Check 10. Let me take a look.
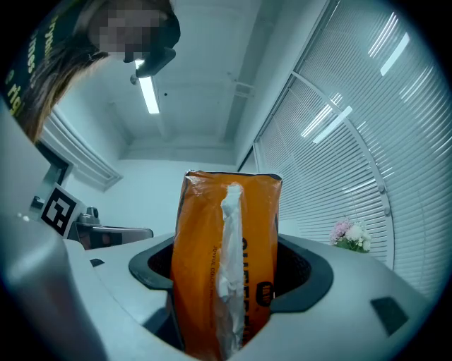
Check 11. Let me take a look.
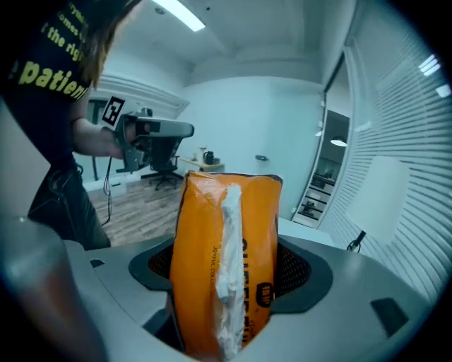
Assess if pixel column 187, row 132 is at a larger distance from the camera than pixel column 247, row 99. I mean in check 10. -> Yes
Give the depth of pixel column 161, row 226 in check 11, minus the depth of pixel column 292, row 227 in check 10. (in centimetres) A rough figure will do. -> 62 centimeters
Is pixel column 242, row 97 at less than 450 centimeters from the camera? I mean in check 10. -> Yes
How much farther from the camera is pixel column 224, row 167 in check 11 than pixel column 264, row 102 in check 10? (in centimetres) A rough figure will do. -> 84 centimeters
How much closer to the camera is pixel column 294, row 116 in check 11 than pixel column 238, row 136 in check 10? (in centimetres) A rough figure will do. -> 123 centimeters
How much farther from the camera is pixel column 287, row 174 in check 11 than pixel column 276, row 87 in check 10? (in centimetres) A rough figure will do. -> 62 centimeters
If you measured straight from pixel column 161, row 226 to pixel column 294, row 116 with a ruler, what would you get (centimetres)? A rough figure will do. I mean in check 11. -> ~246 centimeters
